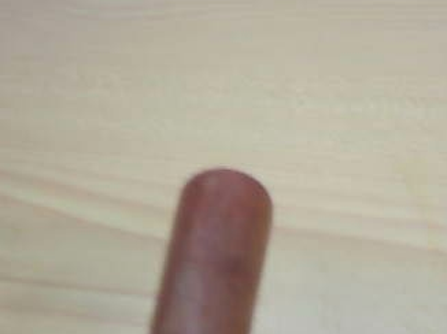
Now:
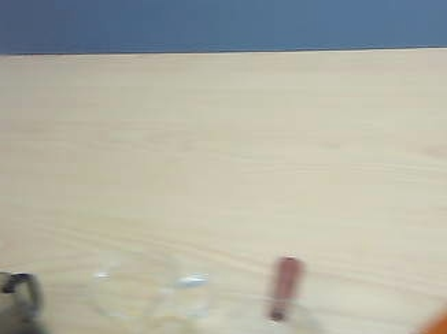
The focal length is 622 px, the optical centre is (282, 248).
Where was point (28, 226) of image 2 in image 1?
out of view
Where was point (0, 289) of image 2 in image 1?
out of view
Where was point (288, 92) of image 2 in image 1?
out of view
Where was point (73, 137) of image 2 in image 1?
out of view
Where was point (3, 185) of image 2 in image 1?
out of view
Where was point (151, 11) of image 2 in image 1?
out of view
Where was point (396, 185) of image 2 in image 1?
out of view
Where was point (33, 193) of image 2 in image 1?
out of view
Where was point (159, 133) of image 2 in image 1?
out of view
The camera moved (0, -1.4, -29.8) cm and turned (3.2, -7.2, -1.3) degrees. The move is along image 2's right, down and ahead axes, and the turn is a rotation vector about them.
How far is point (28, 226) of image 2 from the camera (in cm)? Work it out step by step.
In image 1: out of view, so can't triangulate
Estimated depth ≈ 59.1 cm
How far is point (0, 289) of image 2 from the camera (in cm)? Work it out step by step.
In image 1: out of view, so can't triangulate
Estimated depth ≈ 45.6 cm
